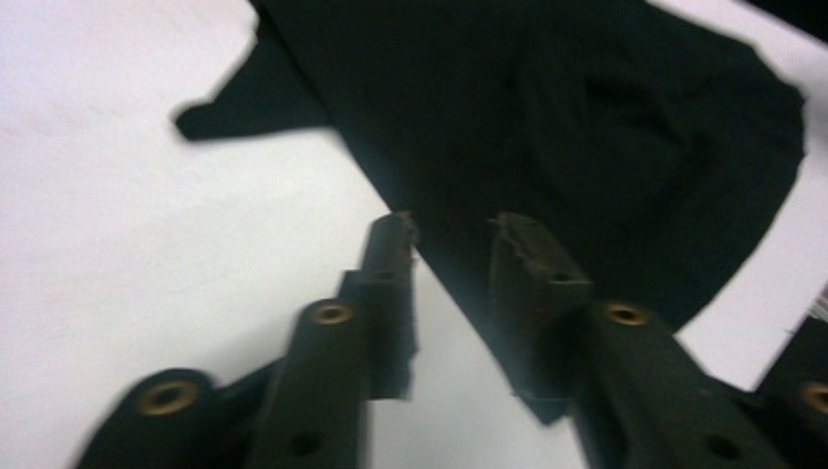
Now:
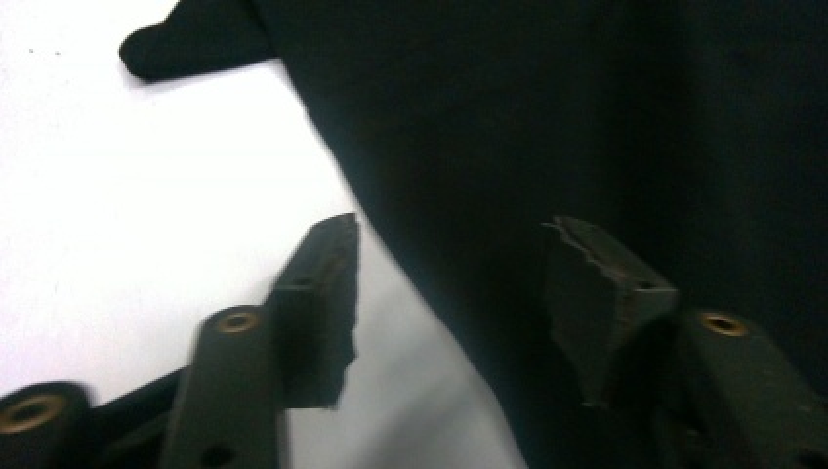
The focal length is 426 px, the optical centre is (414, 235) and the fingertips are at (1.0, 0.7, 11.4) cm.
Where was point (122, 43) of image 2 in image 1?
[172, 112]
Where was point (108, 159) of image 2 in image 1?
[163, 197]
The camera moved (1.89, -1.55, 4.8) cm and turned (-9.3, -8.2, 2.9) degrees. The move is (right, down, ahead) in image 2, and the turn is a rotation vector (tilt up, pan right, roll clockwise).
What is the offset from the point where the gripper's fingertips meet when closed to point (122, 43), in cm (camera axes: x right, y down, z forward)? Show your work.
In image 1: (172, 112)
Lens distortion: small
Corrected for the turn = (172, 112) rotated by (9.3, 8.2, -2.9) degrees = (229, 56)
Disparity in x = 229 - 122 = 107 px
Pixels from centre = 229 - 414 = -185 px
Depth = (focal length · move right - pixels from centre · move ahead) / disparity = (426 · 1.89 - (-185) · 4.8) / 107 = (805.14 - (-888)) / 107 = 1693.14 / 107 = 15.8 cm
Right of the camera ≈ -11.0 cm
Down from the camera ≈ -7.2 cm
From the fingertips = (right, down, depth) - fingertips = (-11.0, -7.2, 15.8) - (1.0, 0.7, 11.4) = (-12.0, -7.9, 4.4) cm
Between the fingers? no
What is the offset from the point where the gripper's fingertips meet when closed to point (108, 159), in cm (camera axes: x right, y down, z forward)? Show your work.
In image 1: (163, 197)
Lens distortion: small
Corrected for the turn = (163, 197) rotated by (9.3, 8.2, -2.9) degrees = (231, 142)
Disparity in x = 231 - 108 = 123 px
Pixels from centre = 231 - 414 = -183 px
Depth = (focal length · move right - pixels from centre · move ahead) / disparity = (426 · 1.89 - (-183) · 4.8) / 123 = (805.14 - (-878.4)) / 123 = 1683.54 / 123 = 13.7 cm
Right of the camera ≈ -10.0 cm
Down from the camera ≈ -2.5 cm
From the fingertips = (right, down, depth) - fingertips = (-10.0, -2.5, 13.7) - (1.0, 0.7, 11.4) = (-11.0, -3.2, 2.3) cm
Between the fingers? no
